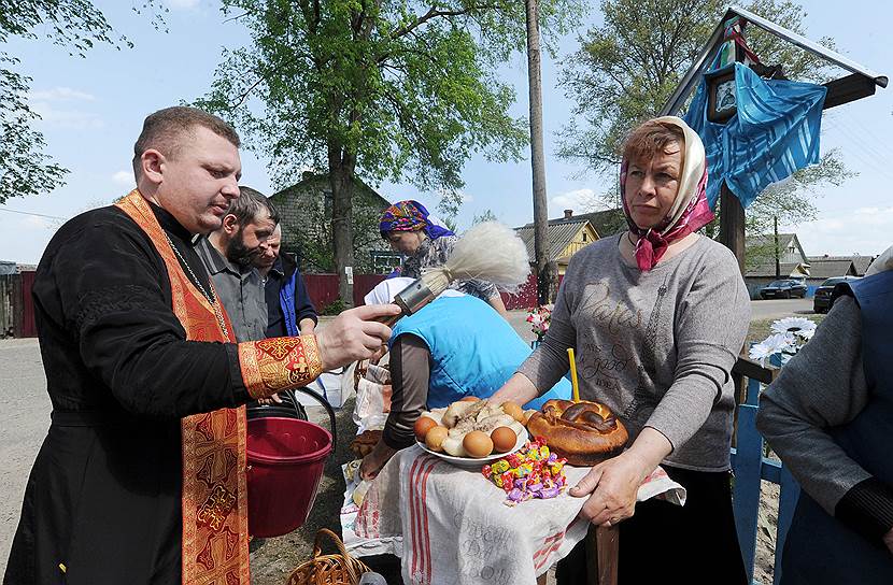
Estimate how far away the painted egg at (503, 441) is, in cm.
144.0
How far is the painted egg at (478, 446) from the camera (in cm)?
142.6
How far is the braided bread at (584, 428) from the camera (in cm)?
146.7
